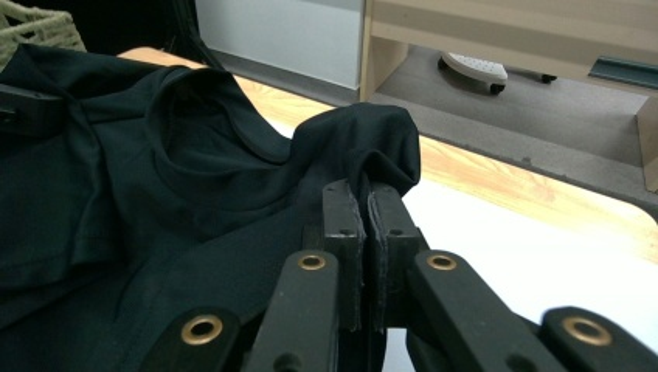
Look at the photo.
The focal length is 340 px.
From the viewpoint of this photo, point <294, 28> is 58.7in away.
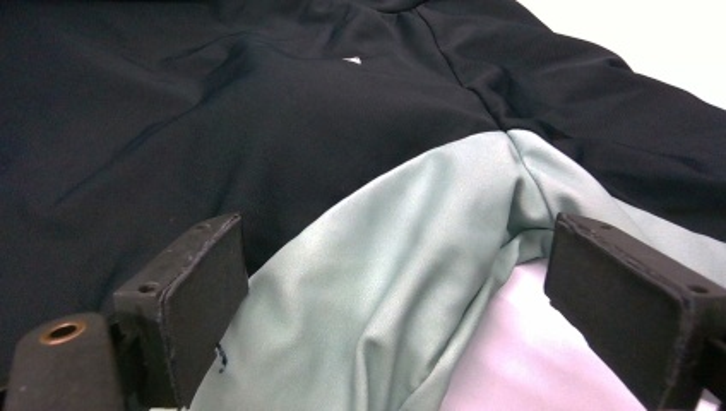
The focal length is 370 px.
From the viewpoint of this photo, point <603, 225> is 3.1in away.
